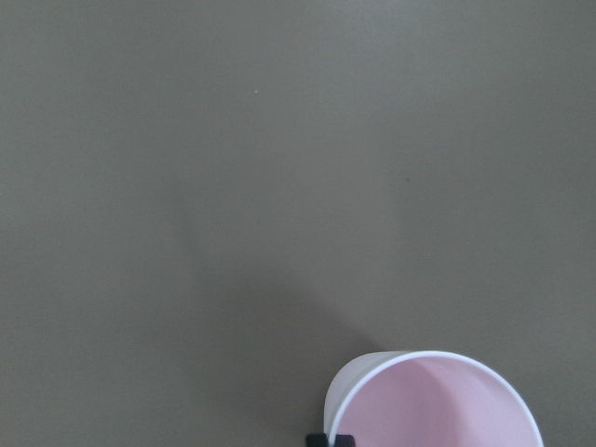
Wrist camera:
In camera coordinates, the cup located at x=438, y=410 has a depth of 21.9 centimeters.
Seen from the camera, the surface at x=440, y=361 lies at a depth of 21.7 centimeters.
The camera depth at the surface at x=442, y=376 is 21.7 centimeters.
The surface at x=214, y=266 appears at a camera distance of 24.1 centimeters.
